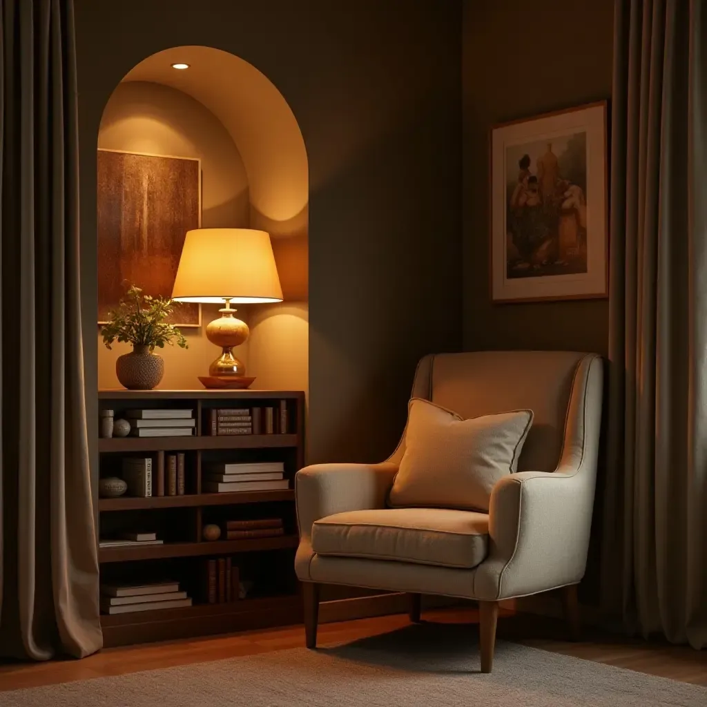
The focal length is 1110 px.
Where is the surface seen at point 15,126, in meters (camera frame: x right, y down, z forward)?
(-1.10, -0.74, 3.61)

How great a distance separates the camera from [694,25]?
3.74 m

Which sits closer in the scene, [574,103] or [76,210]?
[76,210]

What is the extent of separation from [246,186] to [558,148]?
1324 mm

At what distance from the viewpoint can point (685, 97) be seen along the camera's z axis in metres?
3.82

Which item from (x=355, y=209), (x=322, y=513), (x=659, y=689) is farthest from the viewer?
(x=355, y=209)

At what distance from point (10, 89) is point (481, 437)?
1.94 meters

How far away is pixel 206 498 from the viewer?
4.05 m

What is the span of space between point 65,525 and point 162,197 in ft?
4.88

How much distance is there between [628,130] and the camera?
3.96 metres

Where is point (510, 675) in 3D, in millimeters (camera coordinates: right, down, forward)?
(476, 976, 3352)

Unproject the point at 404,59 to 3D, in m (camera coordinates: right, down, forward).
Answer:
(0.21, -1.24, 4.65)

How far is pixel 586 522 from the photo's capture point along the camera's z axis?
12.4ft

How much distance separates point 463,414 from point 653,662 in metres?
1.14

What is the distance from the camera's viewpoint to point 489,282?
15.4 feet

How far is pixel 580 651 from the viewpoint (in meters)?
3.71

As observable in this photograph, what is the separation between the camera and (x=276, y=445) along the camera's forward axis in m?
4.24

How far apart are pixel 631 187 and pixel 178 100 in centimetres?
188

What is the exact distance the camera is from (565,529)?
3.63 meters

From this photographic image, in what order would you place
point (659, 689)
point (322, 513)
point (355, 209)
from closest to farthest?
point (659, 689)
point (322, 513)
point (355, 209)

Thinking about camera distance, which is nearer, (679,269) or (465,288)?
(679,269)

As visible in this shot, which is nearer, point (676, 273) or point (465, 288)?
point (676, 273)

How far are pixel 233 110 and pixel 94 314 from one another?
121 cm
